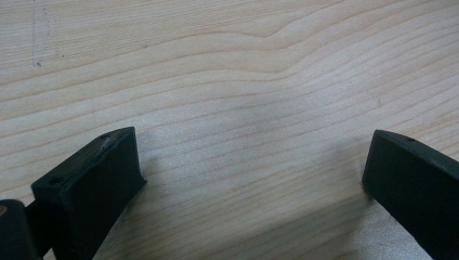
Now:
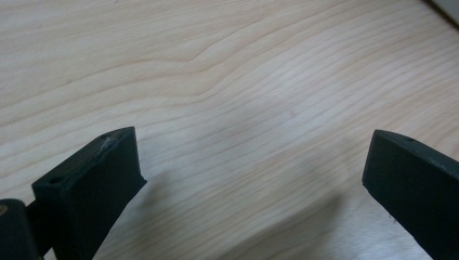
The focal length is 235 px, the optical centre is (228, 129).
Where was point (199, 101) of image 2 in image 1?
[278, 79]
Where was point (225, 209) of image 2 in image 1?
[306, 194]
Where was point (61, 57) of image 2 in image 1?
[137, 22]
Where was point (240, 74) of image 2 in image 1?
[322, 55]
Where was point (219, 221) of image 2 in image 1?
[299, 205]
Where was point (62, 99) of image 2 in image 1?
[138, 62]
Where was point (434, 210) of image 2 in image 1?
on the gripper
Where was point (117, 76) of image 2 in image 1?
[193, 45]
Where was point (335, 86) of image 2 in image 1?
[427, 78]
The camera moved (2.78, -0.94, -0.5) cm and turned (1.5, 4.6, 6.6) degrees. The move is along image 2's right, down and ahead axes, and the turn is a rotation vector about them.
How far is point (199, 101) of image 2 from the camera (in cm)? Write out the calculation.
Match in image 1: (278, 79)
Lens distortion: small
Without the rotation = (278, 79) rotated by (-1.5, -4.6, -6.6) degrees = (253, 82)
Shift in x = 253 − 199 = 54 px
Pixels from centre = 253 − 228 = 25 px
Depth = (focal length × move right − pixels from centre × move ahead) ÷ shift = (235 × 2.78 − 25 × (-0.5)) ÷ 54 = (653.3 − (-12.5)) ÷ 54 = 665.8 ÷ 54 = 12.3 cm
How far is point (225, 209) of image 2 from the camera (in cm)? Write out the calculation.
Match in image 1: (306, 194)
Lens distortion: small
Without the rotation = (306, 194) rotated by (-1.5, -4.6, -6.6) degrees = (293, 191)
Shift in x = 293 − 225 = 68 px
Pixels from centre = 293 − 228 = 65 px
Depth = (focal length × move right − pixels from centre × move ahead) ÷ shift = (235 × 2.78 − 65 × (-0.5)) ÷ 68 = (653.3 − (-32.5)) ÷ 68 = 685.8 ÷ 68 = 10.1 cm
